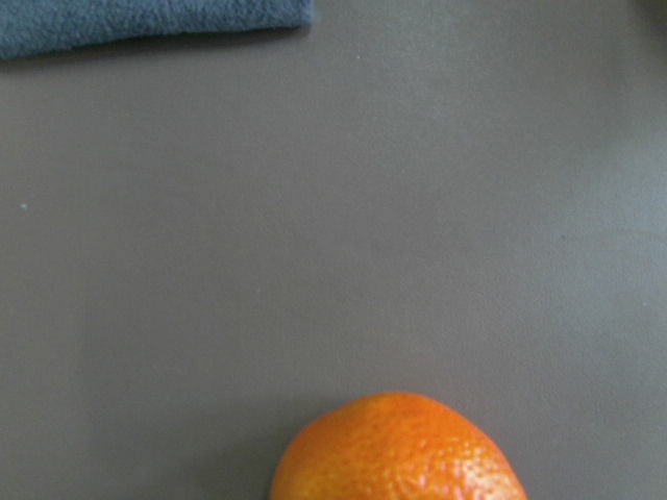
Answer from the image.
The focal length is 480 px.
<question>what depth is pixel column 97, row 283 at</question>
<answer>0.167m</answer>
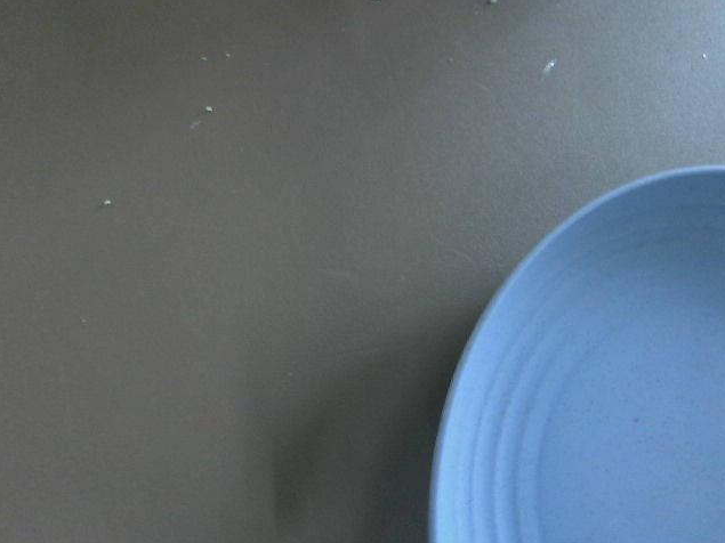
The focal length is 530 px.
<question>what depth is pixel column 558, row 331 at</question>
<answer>0.184m</answer>
